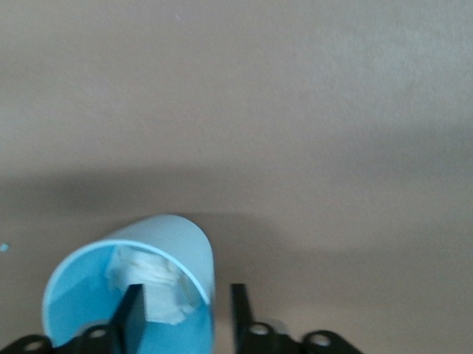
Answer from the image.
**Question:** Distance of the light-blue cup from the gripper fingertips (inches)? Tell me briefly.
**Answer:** 1 inch from the fingertips.

